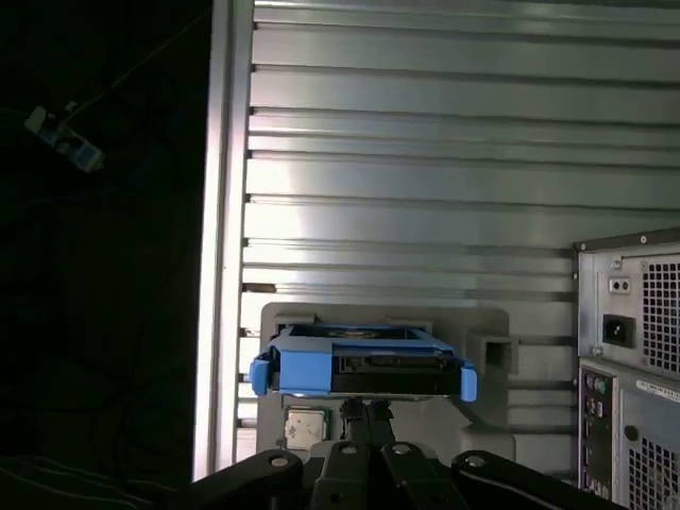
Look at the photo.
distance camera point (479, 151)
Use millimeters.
Maybe 382 mm.
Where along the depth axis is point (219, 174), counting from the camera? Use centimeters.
37.4 cm or so.
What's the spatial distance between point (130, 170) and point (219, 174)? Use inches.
Looks like 38.1 in.
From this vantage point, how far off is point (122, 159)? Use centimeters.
Looks like 118.8 cm.
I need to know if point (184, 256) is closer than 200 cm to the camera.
yes
